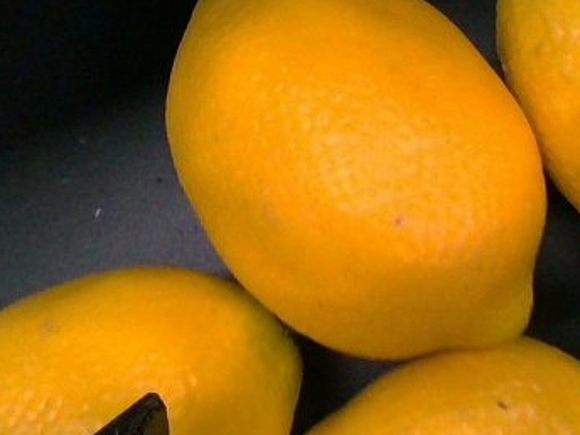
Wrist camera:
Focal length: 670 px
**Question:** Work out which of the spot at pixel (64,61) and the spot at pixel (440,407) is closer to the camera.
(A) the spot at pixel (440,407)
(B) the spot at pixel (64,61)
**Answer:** (A) the spot at pixel (440,407)

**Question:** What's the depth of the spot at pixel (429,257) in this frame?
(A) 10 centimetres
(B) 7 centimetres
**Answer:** (A) 10 centimetres

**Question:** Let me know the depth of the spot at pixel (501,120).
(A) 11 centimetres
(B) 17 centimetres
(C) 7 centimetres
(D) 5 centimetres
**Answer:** (A) 11 centimetres

